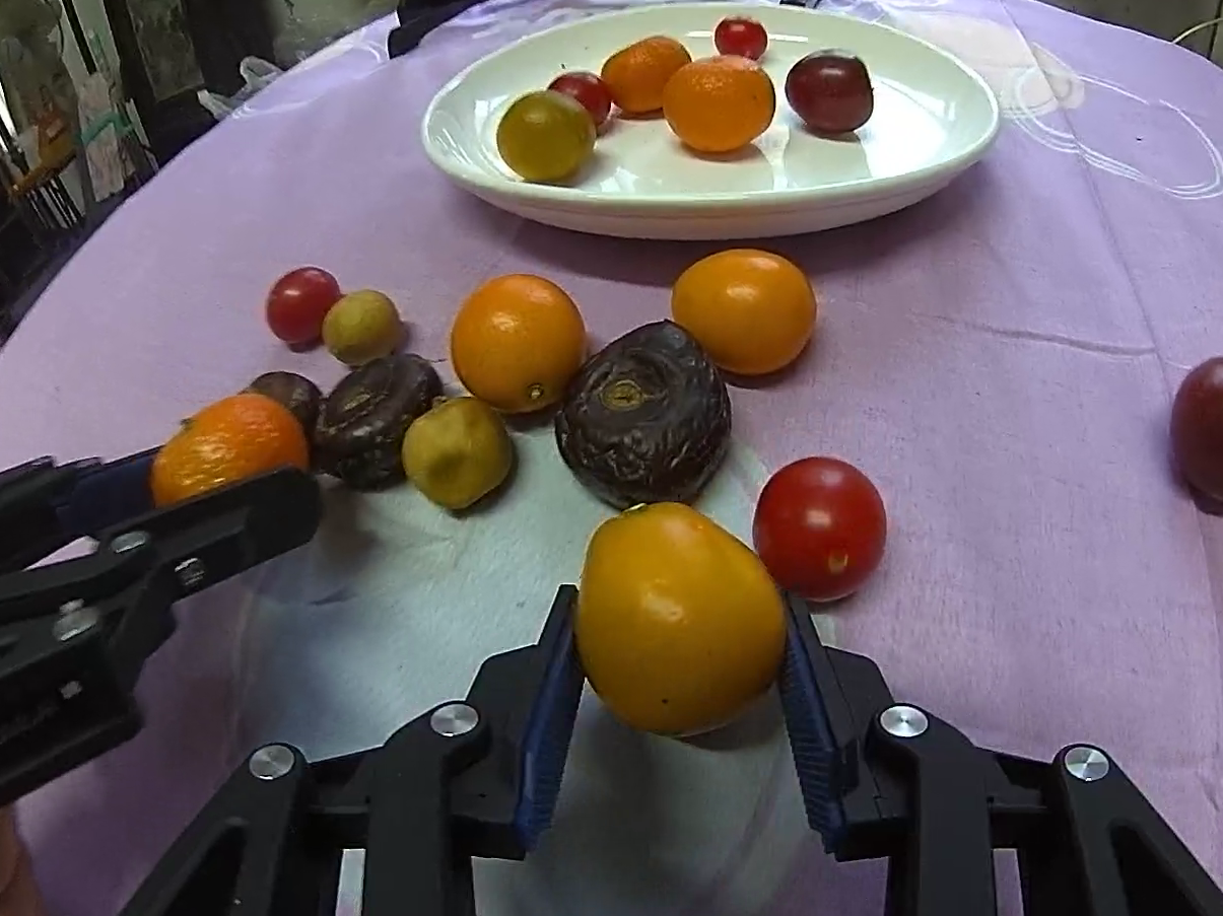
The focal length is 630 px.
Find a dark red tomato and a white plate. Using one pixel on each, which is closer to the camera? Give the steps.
Dark red tomato: pixel (821, 516), depth ≈ 12.1 cm
White plate: pixel (918, 141), depth ≈ 23.8 cm
Compare the depths: 12.1 < 23.8
Answer: dark red tomato
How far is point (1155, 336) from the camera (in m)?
0.17
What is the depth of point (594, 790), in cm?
11.4
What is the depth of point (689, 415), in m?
0.14
